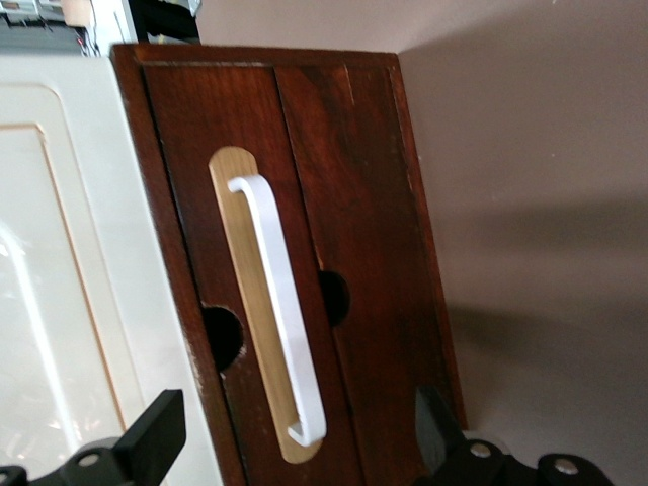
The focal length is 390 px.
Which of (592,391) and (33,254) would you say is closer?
(33,254)

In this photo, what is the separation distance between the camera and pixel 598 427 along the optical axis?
0.800 feet

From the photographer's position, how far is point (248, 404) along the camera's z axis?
0.794ft

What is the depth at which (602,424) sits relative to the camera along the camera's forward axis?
9.51 inches

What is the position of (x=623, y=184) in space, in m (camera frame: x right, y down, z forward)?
(0.153, -0.033, 0.201)

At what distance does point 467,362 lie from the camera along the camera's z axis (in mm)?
325

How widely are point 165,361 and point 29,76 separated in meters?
0.16

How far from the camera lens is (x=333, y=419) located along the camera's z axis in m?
0.27

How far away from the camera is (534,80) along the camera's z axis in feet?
0.74

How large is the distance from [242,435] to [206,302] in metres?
0.09

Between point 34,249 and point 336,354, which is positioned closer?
point 34,249

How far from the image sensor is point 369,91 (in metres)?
0.29

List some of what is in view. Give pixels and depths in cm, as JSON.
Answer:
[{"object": "white bar handle", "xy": [278, 315], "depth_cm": 22.0}]

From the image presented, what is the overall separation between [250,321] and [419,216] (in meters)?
0.16

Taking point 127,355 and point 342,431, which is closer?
point 127,355

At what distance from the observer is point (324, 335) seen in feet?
0.88

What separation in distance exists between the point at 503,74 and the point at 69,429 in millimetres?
312

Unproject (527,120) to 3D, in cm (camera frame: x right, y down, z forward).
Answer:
(12.0, -7.7, 23.5)
